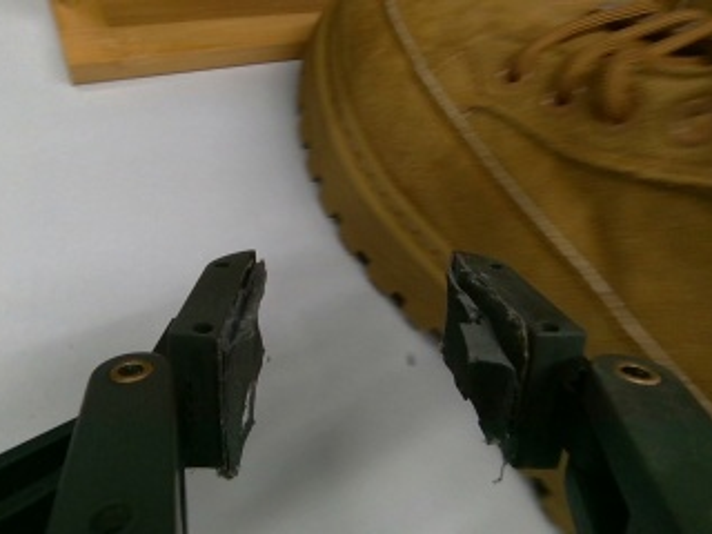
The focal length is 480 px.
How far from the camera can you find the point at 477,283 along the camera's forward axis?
94 mm

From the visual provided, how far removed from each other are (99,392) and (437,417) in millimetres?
126

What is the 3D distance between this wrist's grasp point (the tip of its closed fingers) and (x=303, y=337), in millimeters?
58

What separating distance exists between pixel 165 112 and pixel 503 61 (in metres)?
0.133

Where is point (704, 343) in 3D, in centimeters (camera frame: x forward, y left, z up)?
(12.8, -8.7, -1.9)

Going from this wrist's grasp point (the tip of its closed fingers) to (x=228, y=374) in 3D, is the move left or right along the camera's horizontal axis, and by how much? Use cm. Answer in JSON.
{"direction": "left", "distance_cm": 2.0}

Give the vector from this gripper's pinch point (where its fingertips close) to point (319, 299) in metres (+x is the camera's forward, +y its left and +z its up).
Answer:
(0.062, 0.013, -0.004)

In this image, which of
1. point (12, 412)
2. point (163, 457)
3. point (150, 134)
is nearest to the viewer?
point (163, 457)

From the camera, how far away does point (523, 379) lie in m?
0.078

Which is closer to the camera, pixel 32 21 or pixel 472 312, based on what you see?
pixel 472 312

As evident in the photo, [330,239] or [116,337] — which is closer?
[116,337]

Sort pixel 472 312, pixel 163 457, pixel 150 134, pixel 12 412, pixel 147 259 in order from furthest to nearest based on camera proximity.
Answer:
1. pixel 150 134
2. pixel 147 259
3. pixel 12 412
4. pixel 472 312
5. pixel 163 457

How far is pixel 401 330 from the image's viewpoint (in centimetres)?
18.0

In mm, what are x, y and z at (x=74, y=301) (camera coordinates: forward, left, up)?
(149, 91, -11)

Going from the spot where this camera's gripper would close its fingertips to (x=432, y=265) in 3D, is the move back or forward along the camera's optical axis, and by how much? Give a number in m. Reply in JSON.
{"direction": "forward", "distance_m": 0.044}

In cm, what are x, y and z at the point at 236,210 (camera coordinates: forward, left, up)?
(18.4, 4.6, 2.2)

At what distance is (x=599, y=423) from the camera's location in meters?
0.068

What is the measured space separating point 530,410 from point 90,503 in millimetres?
63

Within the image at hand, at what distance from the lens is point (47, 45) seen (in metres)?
0.196

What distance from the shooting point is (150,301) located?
0.156m

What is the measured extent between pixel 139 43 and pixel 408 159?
130 mm

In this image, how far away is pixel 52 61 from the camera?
0.192 meters

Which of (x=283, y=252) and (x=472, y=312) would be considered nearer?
(x=472, y=312)

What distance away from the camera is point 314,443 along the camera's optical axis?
0.151 metres

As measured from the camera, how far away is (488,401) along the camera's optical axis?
0.270 feet

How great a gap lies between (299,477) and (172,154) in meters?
0.130
